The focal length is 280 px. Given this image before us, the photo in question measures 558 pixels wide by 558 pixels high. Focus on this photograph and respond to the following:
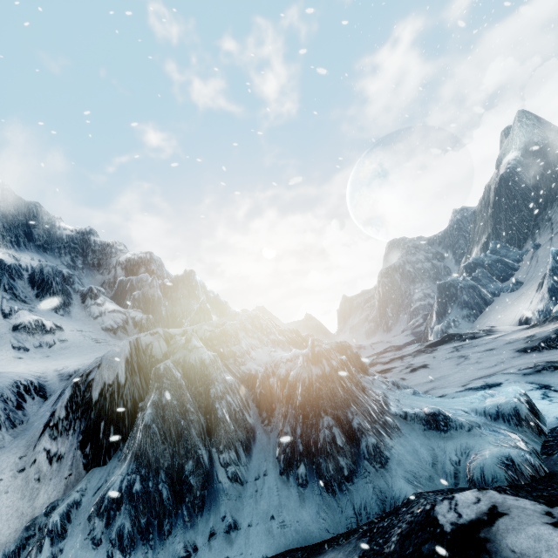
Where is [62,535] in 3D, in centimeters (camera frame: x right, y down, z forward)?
(-384, 455, 494)

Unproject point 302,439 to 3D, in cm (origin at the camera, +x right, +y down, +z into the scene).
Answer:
(51, 342, 594)

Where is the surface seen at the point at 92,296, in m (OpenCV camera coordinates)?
(-14.46, 1.39, 21.67)

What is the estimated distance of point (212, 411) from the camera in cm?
665

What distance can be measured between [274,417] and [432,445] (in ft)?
11.3

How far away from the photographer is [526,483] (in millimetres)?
4230

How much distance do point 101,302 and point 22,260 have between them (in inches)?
352

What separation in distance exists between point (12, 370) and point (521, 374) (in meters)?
19.2

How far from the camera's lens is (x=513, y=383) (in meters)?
9.70

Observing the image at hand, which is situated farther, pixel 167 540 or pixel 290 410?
pixel 290 410

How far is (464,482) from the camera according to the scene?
4.69m

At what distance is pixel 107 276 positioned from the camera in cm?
2784

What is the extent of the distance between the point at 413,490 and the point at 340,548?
6.19ft

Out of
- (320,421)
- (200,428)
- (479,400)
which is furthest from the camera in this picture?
(479,400)

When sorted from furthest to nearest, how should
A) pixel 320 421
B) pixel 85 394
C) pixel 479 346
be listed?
pixel 479 346 > pixel 85 394 > pixel 320 421

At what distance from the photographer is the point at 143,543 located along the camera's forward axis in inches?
188

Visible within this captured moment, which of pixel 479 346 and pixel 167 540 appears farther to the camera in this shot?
pixel 479 346

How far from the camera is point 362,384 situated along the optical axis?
707cm

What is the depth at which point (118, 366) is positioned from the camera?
7281mm

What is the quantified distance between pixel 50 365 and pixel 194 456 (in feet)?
34.0

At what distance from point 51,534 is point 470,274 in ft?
166

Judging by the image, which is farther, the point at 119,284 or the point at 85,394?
the point at 119,284

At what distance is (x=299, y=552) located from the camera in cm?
403
